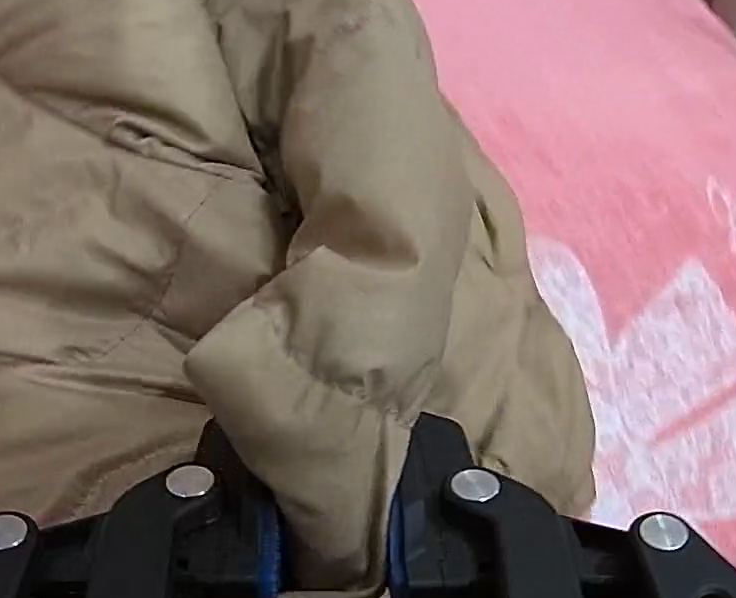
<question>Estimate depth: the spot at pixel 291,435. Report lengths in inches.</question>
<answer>About 3.1 in</answer>
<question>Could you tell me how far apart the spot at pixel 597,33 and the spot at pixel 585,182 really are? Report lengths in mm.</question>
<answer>About 229 mm</answer>
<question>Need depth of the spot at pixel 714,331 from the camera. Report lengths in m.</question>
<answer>About 0.374 m</answer>
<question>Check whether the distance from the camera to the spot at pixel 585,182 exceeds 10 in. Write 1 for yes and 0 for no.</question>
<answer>1</answer>
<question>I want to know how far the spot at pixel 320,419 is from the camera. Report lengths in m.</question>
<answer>About 0.080 m</answer>
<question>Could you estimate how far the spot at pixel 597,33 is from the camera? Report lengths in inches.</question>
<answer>About 21.0 in</answer>
